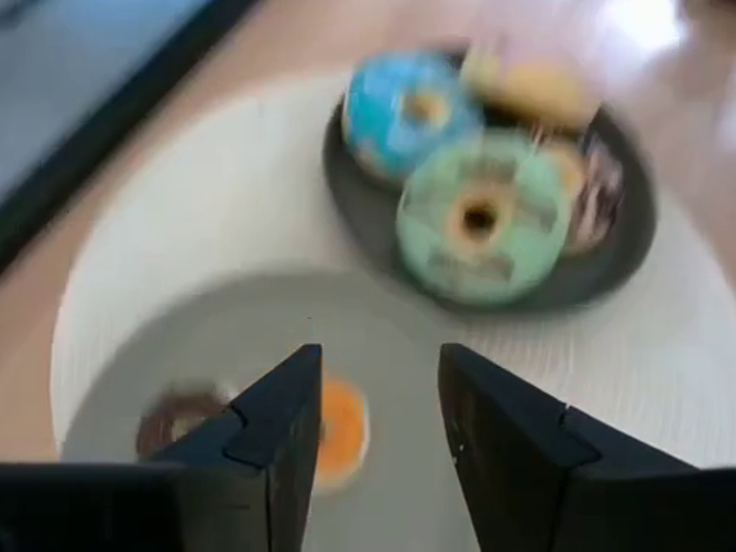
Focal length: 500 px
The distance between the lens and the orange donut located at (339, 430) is 9 inches.
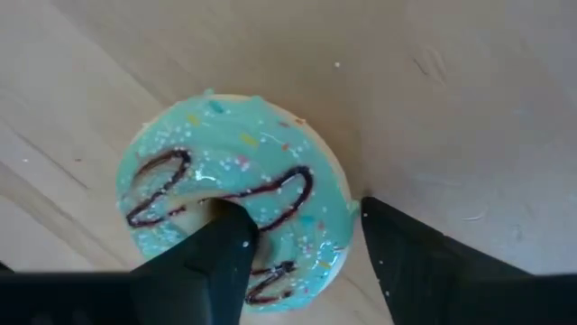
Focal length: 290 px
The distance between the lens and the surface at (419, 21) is 3 inches.
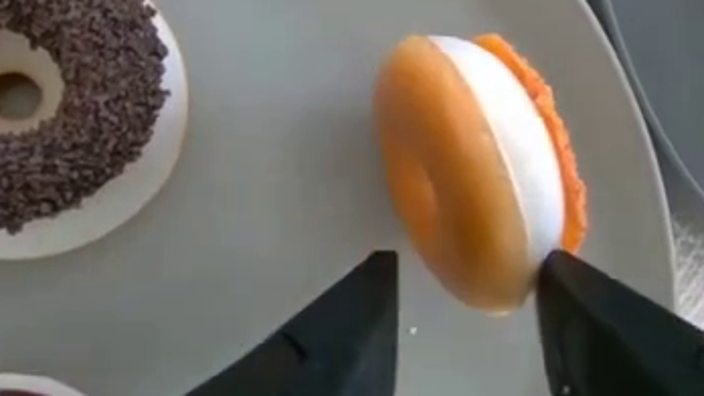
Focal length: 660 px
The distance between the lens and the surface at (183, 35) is 5 inches.
